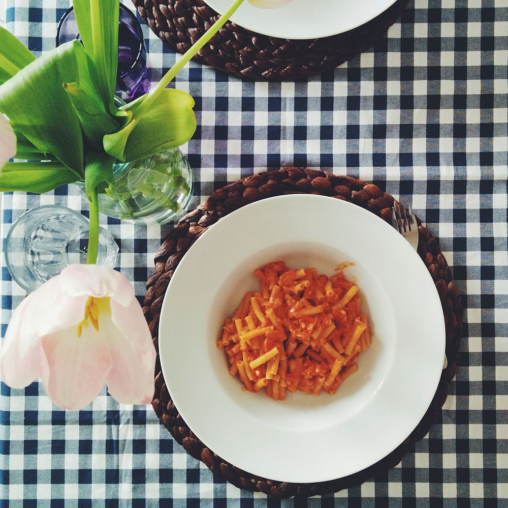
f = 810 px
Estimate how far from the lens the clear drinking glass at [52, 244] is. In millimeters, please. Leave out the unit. 878
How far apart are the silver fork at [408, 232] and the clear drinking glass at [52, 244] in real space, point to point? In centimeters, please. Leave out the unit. 38
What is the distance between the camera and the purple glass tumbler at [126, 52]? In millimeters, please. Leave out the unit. 856
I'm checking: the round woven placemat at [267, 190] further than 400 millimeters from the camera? Yes.
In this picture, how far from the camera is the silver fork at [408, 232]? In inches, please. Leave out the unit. 34
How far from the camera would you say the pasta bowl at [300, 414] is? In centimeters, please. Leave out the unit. 85
